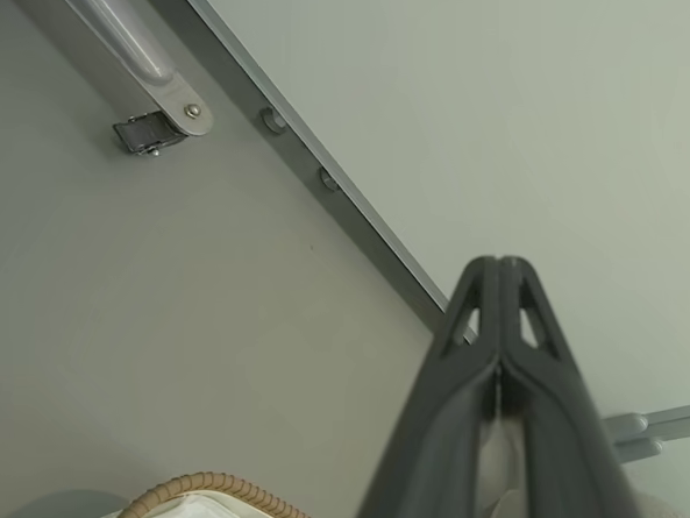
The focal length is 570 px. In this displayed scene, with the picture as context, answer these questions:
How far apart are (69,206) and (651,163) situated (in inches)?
22.75

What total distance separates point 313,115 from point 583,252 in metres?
0.37

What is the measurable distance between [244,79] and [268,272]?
0.863ft

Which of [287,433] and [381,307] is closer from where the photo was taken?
[287,433]

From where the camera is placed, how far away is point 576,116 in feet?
1.86

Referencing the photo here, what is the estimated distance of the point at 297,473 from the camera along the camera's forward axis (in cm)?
64.2

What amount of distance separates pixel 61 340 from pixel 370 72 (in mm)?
387

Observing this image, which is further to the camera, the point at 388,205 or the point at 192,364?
the point at 388,205

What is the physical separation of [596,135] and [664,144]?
0.246 feet

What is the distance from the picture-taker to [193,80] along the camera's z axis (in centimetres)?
71.4

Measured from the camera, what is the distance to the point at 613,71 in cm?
52.3

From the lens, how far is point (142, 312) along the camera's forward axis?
0.58m

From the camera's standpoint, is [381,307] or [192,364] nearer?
[192,364]

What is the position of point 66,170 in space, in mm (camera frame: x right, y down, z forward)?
(-246, -81, 577)

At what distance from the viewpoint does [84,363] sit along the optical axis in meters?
0.53

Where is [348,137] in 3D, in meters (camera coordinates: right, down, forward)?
(0.006, -0.146, 0.694)

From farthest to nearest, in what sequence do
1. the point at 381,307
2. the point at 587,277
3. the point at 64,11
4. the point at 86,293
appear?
the point at 381,307 > the point at 587,277 > the point at 64,11 > the point at 86,293

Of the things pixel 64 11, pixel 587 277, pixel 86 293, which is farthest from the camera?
pixel 587 277

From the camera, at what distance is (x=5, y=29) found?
1.884ft

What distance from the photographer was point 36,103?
1.891 feet

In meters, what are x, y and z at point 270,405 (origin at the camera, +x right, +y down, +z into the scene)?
(-0.075, 0.157, 0.647)

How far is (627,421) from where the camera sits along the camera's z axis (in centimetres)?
83.6

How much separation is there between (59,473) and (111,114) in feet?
1.10
